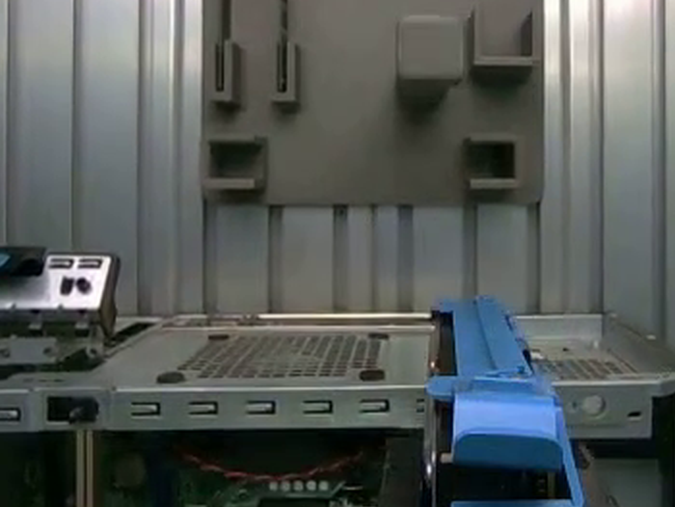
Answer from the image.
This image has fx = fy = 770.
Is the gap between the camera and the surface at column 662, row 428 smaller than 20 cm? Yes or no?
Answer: no
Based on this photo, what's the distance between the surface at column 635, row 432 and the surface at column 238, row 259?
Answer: ~26.3 cm
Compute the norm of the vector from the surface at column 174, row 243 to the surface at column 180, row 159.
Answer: ~5.2 cm
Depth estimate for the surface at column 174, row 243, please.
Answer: ~48.2 cm
